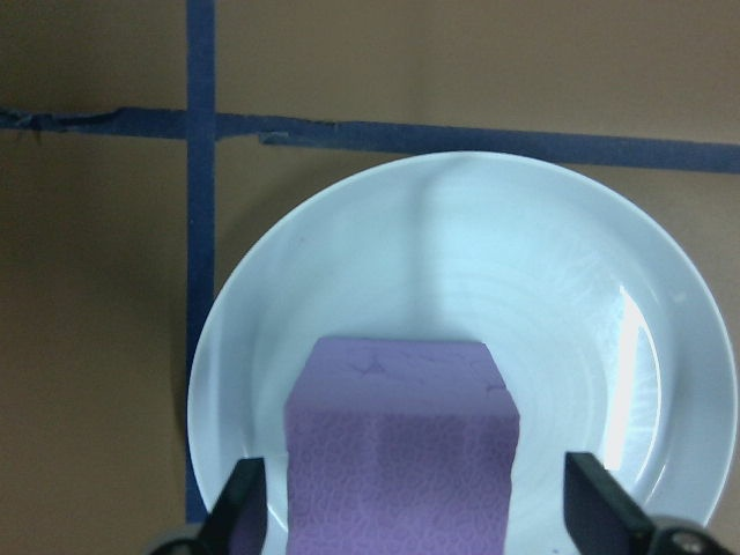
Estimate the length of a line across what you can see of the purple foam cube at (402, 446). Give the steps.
Actual size: about 6.2 cm
Edges: (287, 446), (516, 446)
Apparent size = 516 - 287 = 229 px
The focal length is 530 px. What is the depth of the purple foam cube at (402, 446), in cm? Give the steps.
Distance from the camera = focal length * actual size / apparent size = 530 * 6.2 / 229 = 14.3 cm
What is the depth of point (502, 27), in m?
0.181
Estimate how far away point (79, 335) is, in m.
0.201
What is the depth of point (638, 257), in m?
0.185
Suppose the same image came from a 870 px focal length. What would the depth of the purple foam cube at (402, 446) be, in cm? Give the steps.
Distance from the camera = focal length * actual size / apparent size = 870 * 6.2 / 229 = 23.6 cm
